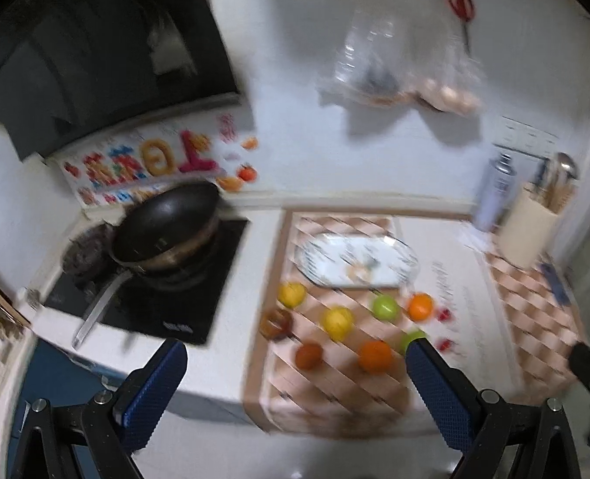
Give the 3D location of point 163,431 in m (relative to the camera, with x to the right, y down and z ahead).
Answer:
(-0.667, 0.947, 0.961)

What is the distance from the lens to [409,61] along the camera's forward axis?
43.8cm

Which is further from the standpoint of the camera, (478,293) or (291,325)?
(478,293)

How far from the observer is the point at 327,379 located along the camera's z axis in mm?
433

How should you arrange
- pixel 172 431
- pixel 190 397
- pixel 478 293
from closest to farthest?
pixel 190 397, pixel 478 293, pixel 172 431

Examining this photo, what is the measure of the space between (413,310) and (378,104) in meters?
0.457

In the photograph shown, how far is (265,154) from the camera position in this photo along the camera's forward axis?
2.350 feet

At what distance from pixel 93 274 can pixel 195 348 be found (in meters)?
0.475

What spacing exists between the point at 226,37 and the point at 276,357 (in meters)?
0.717

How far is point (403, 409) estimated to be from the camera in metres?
0.372

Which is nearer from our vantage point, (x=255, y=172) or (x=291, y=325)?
(x=291, y=325)

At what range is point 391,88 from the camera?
0.459 metres

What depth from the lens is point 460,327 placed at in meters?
0.470

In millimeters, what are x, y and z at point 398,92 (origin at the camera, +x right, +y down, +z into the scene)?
(221, -323, 484)

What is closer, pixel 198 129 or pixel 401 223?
pixel 198 129

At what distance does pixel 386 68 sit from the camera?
0.420 m

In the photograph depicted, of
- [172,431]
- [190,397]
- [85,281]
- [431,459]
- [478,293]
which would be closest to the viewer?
[190,397]

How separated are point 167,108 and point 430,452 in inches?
62.29

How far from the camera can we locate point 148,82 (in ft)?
1.208

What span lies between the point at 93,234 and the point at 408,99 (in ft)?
3.514

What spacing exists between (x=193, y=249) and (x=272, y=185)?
1.110 ft

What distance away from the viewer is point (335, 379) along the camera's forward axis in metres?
0.430

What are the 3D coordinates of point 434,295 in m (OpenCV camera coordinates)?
(0.317, 0.122, 0.538)
